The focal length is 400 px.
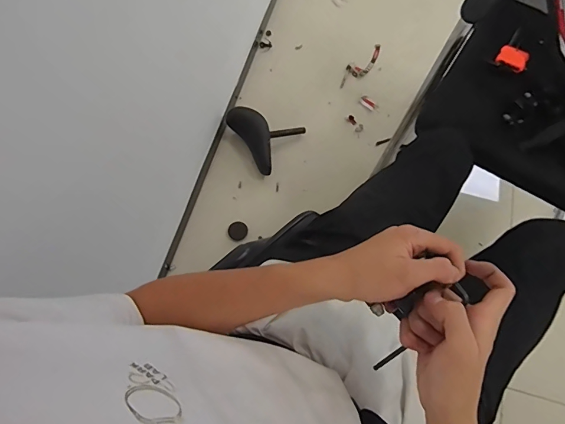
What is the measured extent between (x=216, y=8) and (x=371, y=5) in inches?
30.53

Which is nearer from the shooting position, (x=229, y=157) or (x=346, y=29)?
(x=229, y=157)

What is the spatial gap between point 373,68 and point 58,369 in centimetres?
135.8

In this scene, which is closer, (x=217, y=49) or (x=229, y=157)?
(x=217, y=49)

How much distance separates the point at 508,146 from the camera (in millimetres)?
759

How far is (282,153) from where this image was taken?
124.8 centimetres

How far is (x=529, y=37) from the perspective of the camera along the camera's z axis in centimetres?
83.7

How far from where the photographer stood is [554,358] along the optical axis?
1030 millimetres

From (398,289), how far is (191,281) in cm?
20.7

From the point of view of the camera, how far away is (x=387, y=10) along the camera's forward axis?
4.842 ft

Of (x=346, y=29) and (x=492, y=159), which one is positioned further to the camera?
(x=346, y=29)

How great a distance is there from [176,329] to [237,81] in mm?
1063

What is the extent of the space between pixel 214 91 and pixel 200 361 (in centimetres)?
91.8

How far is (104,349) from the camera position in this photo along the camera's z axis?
11.19 inches

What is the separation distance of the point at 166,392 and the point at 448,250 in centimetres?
26.5

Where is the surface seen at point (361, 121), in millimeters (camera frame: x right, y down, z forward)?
(255, -291, 1289)

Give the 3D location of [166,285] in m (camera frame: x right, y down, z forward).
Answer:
(-0.122, 0.078, 0.422)

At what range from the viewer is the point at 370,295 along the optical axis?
35.6cm

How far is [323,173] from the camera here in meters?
1.22

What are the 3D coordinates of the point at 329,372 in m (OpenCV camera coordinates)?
(0.047, 0.161, 0.399)

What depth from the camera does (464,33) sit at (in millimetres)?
697

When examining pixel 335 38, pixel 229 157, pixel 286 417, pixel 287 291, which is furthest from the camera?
pixel 335 38

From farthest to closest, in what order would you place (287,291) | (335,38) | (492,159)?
(335,38), (492,159), (287,291)
